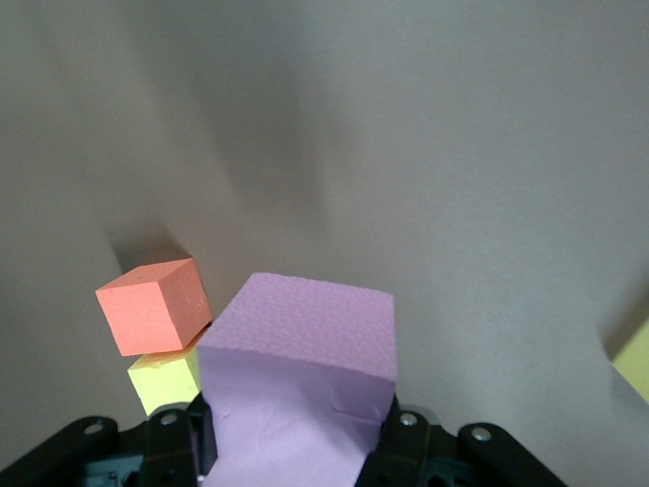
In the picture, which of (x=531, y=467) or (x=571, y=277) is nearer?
(x=531, y=467)

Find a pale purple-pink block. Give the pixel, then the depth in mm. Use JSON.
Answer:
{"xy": [304, 344], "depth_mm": 116}

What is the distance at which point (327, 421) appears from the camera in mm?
114

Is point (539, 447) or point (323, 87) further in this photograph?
point (539, 447)

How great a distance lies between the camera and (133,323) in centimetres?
32.0

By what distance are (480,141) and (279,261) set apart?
19.0 centimetres

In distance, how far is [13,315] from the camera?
41.1cm

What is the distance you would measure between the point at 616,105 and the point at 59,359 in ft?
1.831

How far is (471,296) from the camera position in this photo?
32.9 cm

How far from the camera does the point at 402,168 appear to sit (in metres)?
0.309

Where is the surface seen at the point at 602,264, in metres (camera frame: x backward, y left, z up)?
(-0.305, -0.216, -0.013)

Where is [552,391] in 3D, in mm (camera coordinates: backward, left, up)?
(-342, -197, -126)

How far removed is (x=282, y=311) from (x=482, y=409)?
0.303 m

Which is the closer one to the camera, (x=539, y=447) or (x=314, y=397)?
(x=314, y=397)

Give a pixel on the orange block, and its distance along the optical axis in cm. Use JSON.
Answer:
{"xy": [153, 305], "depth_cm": 31.2}

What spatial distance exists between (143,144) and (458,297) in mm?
299

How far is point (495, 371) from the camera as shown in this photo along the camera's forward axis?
1.131 feet

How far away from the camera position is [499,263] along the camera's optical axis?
318 millimetres

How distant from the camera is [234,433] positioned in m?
0.122
